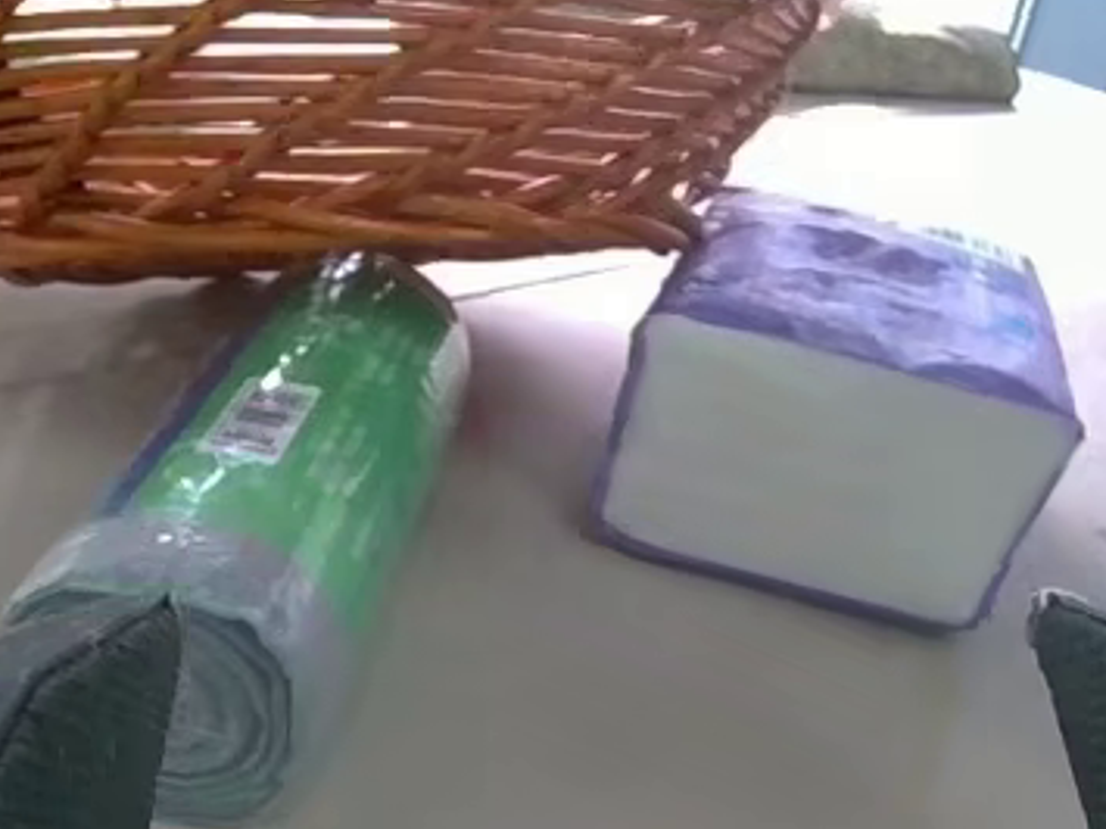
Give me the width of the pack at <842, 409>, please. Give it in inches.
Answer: 3.4 in
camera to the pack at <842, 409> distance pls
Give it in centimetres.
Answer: That's 24.2 cm.
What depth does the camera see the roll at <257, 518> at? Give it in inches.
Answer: Roughly 7.2 in.
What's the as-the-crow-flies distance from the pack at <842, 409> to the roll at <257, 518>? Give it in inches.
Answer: About 4.8 in apart.
